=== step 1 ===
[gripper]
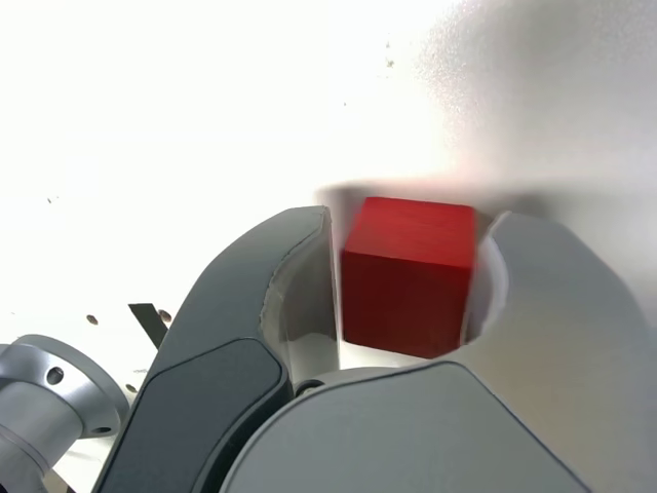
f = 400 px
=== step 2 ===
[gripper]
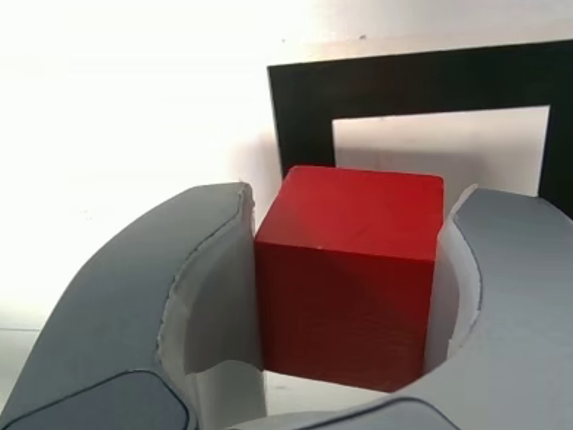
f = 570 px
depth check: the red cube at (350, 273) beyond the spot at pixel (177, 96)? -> no
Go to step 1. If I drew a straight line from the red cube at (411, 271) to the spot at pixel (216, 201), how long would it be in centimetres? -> 10.0 cm
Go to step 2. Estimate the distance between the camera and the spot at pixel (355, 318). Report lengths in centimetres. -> 12.1 cm
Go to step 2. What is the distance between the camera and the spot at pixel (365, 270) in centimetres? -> 11.6 cm
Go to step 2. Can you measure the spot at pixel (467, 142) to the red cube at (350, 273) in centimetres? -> 7.8 cm
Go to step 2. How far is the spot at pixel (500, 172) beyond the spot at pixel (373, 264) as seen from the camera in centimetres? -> 6.3 cm
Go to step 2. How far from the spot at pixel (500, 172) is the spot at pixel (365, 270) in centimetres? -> 8.3 cm
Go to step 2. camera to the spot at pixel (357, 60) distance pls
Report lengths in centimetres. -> 16.6 cm
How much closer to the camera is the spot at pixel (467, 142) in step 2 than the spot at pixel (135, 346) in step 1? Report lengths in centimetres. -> 8.7 cm
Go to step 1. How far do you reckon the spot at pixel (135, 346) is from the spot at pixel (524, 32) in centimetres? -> 26.7 cm
